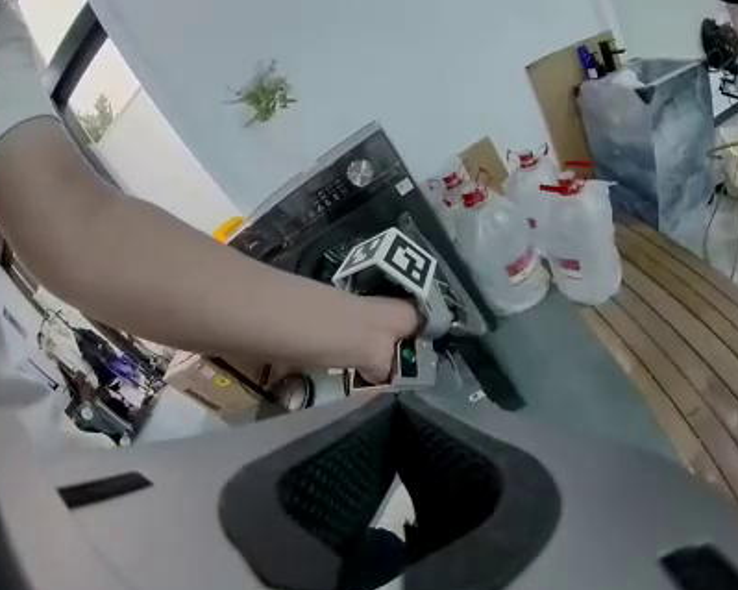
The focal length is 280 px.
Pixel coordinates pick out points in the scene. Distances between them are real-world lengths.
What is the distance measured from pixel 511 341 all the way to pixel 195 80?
6.152ft

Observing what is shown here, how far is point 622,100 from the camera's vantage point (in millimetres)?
747

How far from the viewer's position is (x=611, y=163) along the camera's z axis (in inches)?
42.04

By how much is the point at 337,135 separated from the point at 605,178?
4.967 feet

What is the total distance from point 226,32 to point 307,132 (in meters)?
0.657

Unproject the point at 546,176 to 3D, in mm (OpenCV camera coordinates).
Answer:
(715, -468, 936)

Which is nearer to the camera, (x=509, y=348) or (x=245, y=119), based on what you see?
(x=509, y=348)

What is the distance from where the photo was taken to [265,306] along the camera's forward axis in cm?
19.5

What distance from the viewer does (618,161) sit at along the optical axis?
1.002m

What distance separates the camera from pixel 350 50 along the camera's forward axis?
1006 mm

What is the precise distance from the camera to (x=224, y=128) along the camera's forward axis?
1214mm

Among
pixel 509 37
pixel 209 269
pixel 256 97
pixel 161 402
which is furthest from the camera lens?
pixel 161 402

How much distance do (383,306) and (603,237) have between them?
3.018ft

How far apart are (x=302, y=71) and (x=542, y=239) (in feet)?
4.232

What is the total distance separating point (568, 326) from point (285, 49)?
1.679 meters

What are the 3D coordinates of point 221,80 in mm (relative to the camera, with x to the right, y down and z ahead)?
(-757, -1021, 1071)

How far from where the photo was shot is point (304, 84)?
1.099m

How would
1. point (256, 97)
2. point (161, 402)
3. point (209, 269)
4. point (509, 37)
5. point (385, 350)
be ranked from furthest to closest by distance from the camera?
1. point (161, 402)
2. point (509, 37)
3. point (256, 97)
4. point (385, 350)
5. point (209, 269)

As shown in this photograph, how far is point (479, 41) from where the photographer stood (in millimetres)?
943

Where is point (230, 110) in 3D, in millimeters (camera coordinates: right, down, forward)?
(-717, -899, 1161)

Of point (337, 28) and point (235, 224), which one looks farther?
point (235, 224)

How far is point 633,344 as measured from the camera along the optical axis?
71.8 centimetres

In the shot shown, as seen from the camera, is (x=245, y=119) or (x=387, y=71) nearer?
(x=387, y=71)
